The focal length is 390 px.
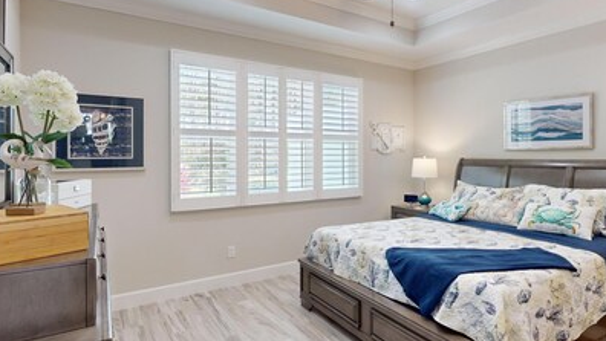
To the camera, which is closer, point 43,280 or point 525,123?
point 43,280

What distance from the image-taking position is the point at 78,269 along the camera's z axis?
1264 millimetres

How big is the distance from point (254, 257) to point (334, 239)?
4.78 ft

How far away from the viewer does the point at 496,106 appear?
4.30m

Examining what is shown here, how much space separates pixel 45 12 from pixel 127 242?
206 cm

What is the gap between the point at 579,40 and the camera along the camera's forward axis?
347cm

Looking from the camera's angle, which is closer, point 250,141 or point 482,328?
point 482,328

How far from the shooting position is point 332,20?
398 centimetres

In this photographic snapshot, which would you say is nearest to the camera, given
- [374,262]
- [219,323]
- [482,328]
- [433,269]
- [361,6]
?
[482,328]

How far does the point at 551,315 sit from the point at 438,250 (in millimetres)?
770

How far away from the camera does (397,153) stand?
537 centimetres

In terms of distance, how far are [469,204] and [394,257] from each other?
162 centimetres

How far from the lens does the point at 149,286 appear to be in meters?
3.89

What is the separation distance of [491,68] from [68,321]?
15.0ft

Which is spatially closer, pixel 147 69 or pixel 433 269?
pixel 433 269

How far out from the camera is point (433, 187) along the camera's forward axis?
5.23m

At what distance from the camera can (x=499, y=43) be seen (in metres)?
4.19

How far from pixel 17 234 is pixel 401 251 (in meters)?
2.06

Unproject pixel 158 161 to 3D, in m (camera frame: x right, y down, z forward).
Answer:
(-1.34, -0.10, 3.91)

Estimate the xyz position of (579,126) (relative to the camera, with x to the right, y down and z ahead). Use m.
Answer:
(2.74, -0.44, 3.50)

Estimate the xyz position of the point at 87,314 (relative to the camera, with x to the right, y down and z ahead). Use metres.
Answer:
(-0.63, 0.43, 1.28)

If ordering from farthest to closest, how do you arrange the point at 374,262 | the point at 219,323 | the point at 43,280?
the point at 219,323 > the point at 374,262 > the point at 43,280

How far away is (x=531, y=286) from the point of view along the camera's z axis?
200cm
